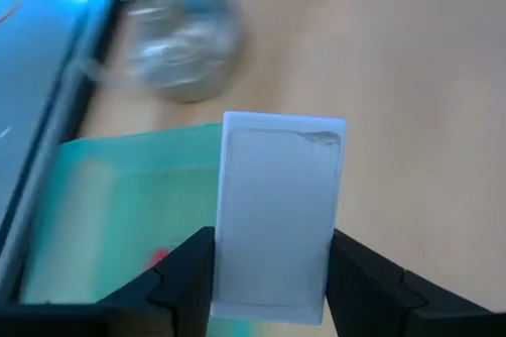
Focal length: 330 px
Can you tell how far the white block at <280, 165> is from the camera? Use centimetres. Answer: 9.1 centimetres
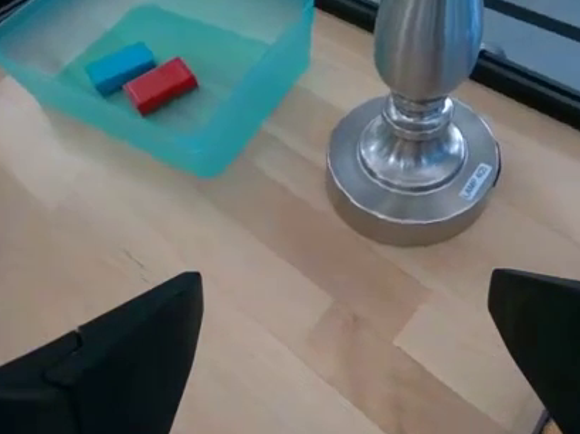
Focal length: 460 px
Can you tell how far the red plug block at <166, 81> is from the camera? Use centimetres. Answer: 43.2 centimetres
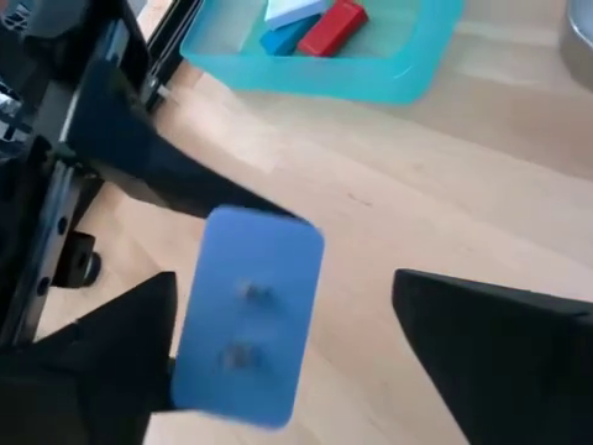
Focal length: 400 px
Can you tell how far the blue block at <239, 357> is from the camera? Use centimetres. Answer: 9.2 centimetres
